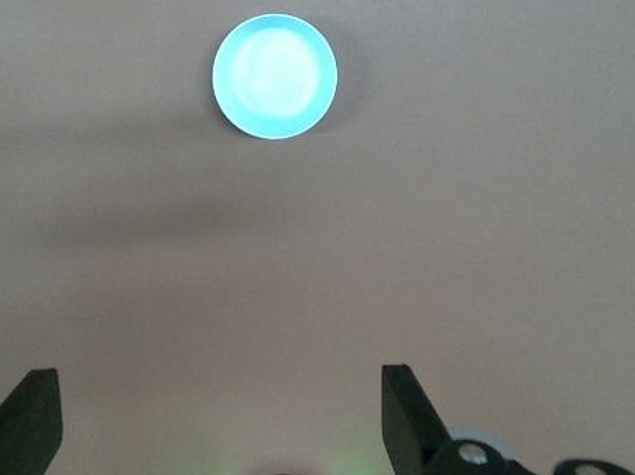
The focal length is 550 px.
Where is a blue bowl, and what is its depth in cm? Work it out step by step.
Pixel: (274, 65)
Opposite edges: (275, 14), (275, 138)
Size in pixels = 138 - 14 = 124 px
Real size ~ 12.0 cm
Depth = focal length * real size / size in pixels = 550 * 12.0 / 124 = 53.2 cm
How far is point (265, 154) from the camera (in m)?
0.583
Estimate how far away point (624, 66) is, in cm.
53.8
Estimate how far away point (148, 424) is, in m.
0.683
